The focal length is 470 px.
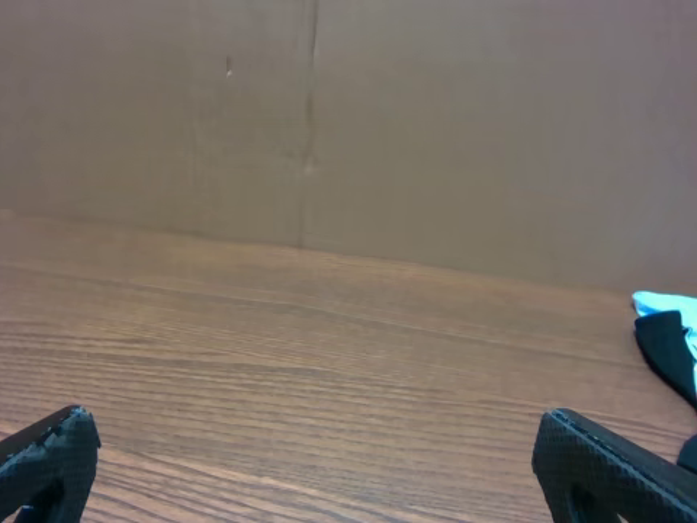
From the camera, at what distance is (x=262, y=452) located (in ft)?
1.06

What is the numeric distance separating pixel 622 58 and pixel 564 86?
5.8cm

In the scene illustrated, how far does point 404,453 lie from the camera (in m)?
0.34

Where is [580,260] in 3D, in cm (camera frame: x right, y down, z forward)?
(28.7, -0.1, 60.6)

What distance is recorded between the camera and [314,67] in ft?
1.77

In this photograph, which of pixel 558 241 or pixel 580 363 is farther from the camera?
pixel 558 241

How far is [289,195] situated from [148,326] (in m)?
0.25

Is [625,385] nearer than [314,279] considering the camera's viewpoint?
Yes

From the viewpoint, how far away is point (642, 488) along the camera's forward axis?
6.9 centimetres

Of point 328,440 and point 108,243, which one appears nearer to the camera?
point 328,440

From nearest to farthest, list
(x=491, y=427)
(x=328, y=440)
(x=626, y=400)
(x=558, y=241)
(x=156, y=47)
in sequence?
(x=328, y=440) → (x=491, y=427) → (x=626, y=400) → (x=156, y=47) → (x=558, y=241)

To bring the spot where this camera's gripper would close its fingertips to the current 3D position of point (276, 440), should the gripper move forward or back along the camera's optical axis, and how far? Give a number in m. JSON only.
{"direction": "forward", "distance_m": 0.240}

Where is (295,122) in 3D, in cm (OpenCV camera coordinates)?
(-6.5, -16.9, 56.9)

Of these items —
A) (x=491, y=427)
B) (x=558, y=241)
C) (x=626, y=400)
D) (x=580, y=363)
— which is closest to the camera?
(x=491, y=427)

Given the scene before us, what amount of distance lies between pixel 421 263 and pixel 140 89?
0.42 m

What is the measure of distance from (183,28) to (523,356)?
1.697 feet

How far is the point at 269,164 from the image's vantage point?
0.60 m

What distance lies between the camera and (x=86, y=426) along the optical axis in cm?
8.9

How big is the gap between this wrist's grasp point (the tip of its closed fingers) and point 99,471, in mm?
271

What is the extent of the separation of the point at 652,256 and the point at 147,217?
2.157 feet

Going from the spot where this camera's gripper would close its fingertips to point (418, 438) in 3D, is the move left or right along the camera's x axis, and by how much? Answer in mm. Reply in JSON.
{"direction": "right", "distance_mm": 58}

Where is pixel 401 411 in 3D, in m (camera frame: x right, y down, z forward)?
(0.041, 0.119, 0.376)

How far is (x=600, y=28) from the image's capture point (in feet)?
1.63

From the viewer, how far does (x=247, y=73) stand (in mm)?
550

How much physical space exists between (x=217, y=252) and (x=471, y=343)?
338 mm

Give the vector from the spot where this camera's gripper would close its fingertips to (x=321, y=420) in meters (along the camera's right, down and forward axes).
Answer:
(-0.014, 0.086, 0.263)

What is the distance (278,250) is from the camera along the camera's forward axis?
63.6 centimetres
